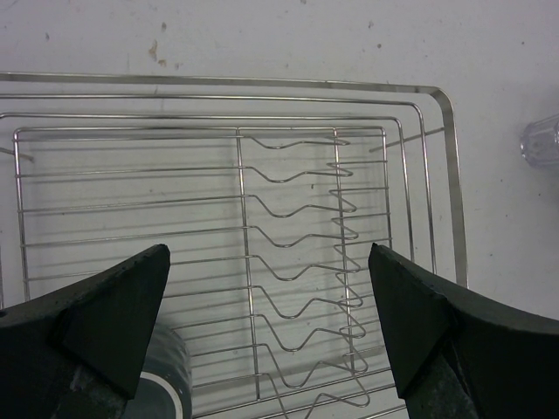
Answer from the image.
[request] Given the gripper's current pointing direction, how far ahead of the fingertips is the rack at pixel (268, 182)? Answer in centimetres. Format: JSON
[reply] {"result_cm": 19.5}
